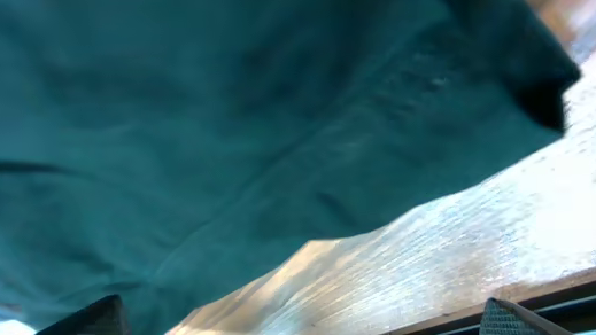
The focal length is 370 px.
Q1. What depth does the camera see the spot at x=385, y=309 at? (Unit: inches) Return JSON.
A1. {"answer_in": 8.6}

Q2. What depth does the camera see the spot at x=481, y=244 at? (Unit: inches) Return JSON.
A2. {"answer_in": 5.5}

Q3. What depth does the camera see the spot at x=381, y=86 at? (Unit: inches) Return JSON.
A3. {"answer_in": 3.5}

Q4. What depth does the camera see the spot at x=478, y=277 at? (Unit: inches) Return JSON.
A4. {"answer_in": 6.2}

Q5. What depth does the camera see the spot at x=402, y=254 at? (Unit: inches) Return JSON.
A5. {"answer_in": 6.3}

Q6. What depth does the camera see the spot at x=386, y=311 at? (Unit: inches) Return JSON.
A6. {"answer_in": 8.7}

